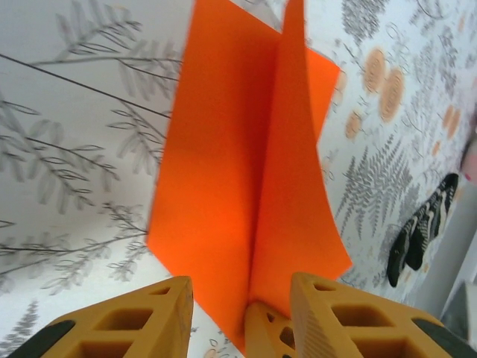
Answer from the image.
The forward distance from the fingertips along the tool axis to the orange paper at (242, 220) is 2 in.
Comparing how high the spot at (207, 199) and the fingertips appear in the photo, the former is higher.
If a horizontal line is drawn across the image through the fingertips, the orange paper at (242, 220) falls above it.
